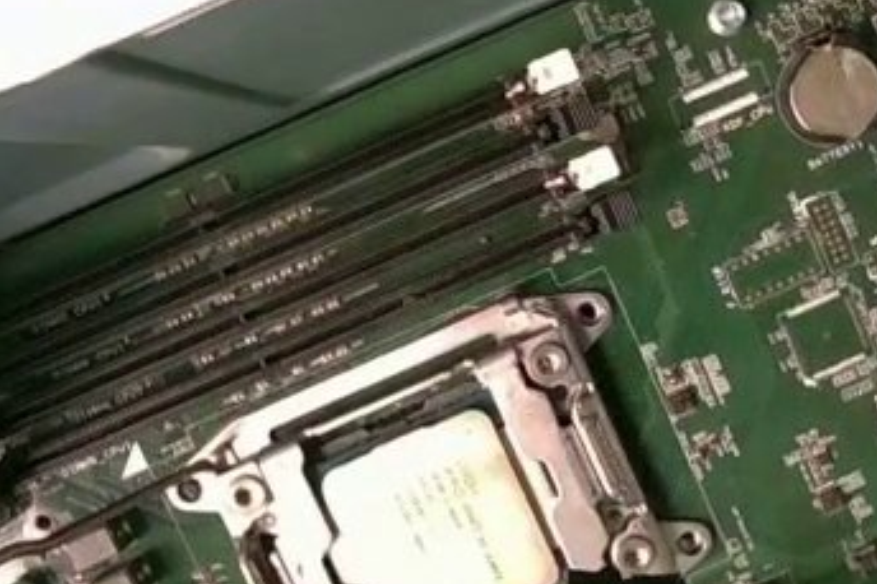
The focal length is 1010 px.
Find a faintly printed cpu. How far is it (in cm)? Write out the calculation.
Pixel: (427, 524)
Opposite edges: (340, 577), (524, 490)
Size in pixels = √((524 − 340)² + (577 − 490)²) = 204 px
Physical size ≈ 4.3 cm
Depth = focal length × physical size ÷ size in pixels = 1010 × 4.3 ÷ 204 = 21.3 cm
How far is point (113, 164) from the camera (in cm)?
20.1
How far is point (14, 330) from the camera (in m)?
0.211
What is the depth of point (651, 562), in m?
0.215
